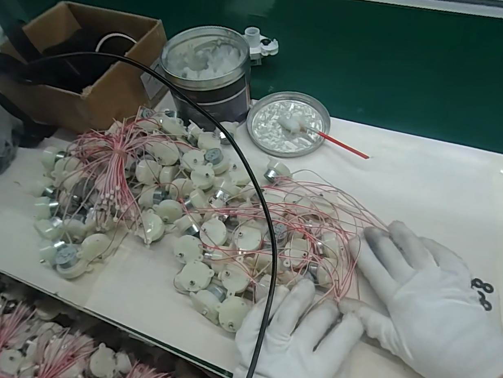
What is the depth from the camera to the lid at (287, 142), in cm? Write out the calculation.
Edge pixels: (246, 124), (330, 124)
Physical size across the line of sight ≈ 13.8 cm
Apparent size = 330 - 246 = 84 px
Focal length ≈ 280 px
Distance from the camera = focal length × physical size / apparent size = 280 × 13.8 / 84 = 46.0 cm
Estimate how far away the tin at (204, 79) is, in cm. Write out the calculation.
Edge pixels: (207, 25), (207, 131)
Physical size across the line of sight ≈ 16.8 cm
Apparent size = 131 - 25 = 106 px
Distance from the camera = focal length × physical size / apparent size = 280 × 16.8 / 106 = 44.4 cm
